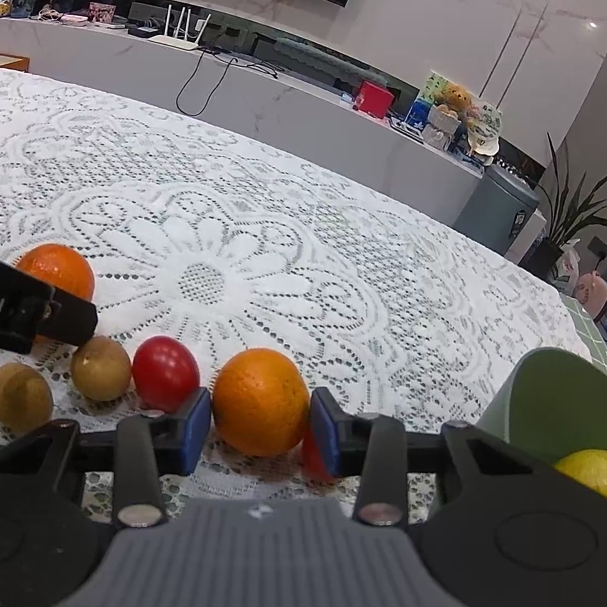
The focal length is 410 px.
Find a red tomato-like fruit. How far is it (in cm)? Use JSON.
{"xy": [165, 372], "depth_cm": 16.1}
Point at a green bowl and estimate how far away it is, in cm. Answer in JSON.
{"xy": [555, 406], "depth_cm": 17.6}
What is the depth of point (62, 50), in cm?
145.2
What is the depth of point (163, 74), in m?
1.479
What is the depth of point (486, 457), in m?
0.076
